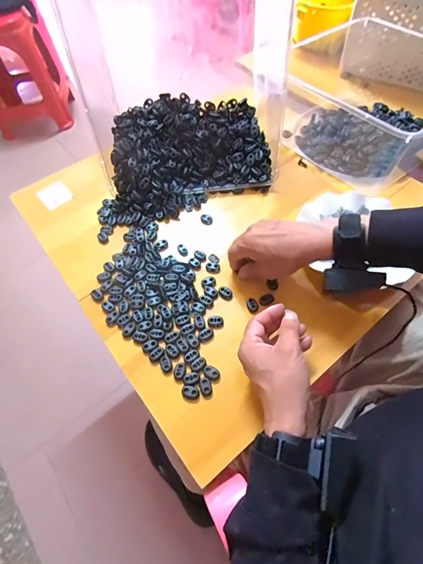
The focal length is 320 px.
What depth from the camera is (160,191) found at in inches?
21.78

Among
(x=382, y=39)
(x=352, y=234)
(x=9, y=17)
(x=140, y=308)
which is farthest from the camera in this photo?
(x=9, y=17)

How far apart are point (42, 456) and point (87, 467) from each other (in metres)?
0.110

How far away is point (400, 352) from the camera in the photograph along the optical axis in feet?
1.538

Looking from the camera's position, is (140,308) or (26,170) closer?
(140,308)

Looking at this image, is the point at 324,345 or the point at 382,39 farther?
the point at 382,39

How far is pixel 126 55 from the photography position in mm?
543

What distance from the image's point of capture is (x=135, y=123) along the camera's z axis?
0.577 m

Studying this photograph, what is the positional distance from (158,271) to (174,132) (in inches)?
10.82

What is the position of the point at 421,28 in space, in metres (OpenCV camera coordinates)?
(0.431, -0.522, 0.657)

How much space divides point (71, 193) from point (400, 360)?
2.036 ft

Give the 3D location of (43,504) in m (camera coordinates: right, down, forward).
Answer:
(-0.389, 0.516, 0.742)

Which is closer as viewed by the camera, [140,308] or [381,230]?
[381,230]

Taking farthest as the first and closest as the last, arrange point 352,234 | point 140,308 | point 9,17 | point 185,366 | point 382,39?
point 9,17 → point 382,39 → point 140,308 → point 185,366 → point 352,234

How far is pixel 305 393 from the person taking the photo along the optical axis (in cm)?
31.1

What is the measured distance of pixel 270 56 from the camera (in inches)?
21.94

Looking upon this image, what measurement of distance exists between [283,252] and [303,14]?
0.751 metres

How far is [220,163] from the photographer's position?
1.906 ft

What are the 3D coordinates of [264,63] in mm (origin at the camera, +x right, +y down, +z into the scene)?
(93, -386, 564)

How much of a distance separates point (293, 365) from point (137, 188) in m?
0.389

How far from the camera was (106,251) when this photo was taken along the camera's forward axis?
1.709ft

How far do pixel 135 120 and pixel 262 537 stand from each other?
62.6cm

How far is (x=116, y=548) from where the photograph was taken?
727 mm
